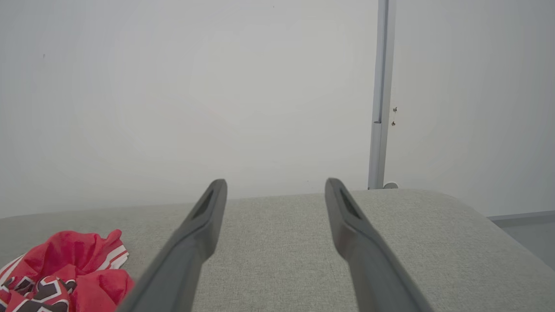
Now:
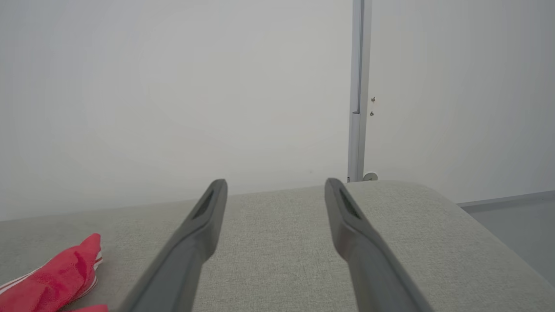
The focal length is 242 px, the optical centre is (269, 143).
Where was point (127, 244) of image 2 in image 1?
[158, 237]
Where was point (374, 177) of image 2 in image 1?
[395, 187]
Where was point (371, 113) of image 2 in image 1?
[393, 123]
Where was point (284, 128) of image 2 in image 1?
[306, 134]
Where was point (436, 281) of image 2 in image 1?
[464, 284]
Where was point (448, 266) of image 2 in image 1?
[476, 271]
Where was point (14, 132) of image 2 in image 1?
[53, 130]
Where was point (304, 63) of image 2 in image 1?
[328, 72]
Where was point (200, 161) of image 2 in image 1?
[224, 165]
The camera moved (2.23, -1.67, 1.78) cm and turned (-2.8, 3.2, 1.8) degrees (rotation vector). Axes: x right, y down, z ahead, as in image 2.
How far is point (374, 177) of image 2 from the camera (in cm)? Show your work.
Same point in image 1: (395, 187)
Lens distortion: small
Without the rotation = (395, 187) rotated by (2.8, -3.2, -1.8) degrees = (379, 170)
Disparity in y = 170 - 177 = -7 px, too small to triangulate
Depth: about 70.2 cm
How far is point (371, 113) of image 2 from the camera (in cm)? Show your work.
Same point in image 1: (393, 123)
Lens distortion: small
Without the rotation = (393, 123) rotated by (2.8, -3.2, -1.8) degrees = (376, 108)
Disparity in x = 376 - 371 = 5 px, too small to triangulate
Depth: about 64.2 cm
